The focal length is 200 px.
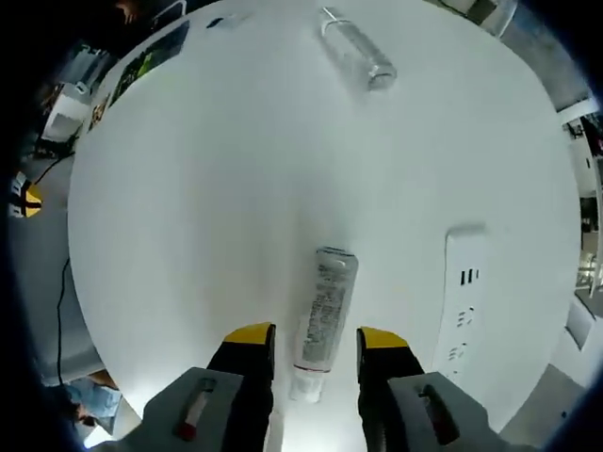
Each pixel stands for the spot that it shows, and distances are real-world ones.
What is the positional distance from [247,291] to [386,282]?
10.2cm

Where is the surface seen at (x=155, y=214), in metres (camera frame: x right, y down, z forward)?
(-0.138, -0.019, 0.133)

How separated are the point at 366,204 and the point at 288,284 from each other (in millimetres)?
77

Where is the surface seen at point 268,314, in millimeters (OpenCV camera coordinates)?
(-34, 58, 137)

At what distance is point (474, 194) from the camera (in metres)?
0.131

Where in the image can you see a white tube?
(325,315)

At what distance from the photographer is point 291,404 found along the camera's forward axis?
14.3 centimetres

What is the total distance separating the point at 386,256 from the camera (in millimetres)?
134

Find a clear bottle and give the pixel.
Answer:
(356, 52)

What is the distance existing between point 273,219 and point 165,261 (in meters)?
0.105

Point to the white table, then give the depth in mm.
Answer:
(188,207), 133 mm

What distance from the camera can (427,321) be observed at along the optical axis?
13.7cm

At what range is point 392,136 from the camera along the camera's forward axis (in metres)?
0.129

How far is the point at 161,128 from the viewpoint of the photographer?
5.06 inches

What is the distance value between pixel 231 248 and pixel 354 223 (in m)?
0.089

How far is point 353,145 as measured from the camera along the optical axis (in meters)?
0.130

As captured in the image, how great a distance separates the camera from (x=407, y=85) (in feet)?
0.414

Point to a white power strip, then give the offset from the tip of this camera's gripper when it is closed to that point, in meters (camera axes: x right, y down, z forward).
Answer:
(466,301), offset (0.130, 0.005, 0.009)
